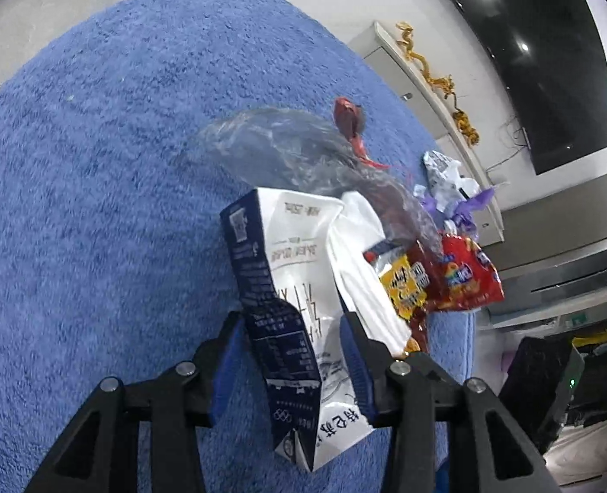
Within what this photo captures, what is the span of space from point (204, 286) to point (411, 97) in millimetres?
1317

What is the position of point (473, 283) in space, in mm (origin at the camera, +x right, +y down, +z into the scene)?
(139, 29, 183)

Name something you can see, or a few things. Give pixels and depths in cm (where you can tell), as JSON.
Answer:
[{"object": "milk carton", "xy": [297, 303]}, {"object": "blue rug", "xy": [81, 195], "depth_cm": 8.6}]

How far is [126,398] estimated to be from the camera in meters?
0.058

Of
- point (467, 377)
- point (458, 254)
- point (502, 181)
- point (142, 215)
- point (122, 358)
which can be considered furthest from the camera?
point (502, 181)

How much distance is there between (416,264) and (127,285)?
0.196 meters

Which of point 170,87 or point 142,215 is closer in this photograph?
point 142,215

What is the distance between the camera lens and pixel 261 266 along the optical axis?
108 mm

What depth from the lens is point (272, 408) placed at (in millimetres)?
116

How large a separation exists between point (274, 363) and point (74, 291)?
9.3cm

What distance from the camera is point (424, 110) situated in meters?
1.101

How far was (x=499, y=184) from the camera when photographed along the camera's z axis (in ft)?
5.239

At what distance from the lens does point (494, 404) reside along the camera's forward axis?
0.054 m

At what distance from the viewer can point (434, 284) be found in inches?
7.91

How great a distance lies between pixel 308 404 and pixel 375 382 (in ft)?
0.144

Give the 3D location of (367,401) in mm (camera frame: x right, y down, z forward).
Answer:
(20, 47, 70)

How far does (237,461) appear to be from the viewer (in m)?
0.098

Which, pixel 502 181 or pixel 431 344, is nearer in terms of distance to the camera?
pixel 431 344
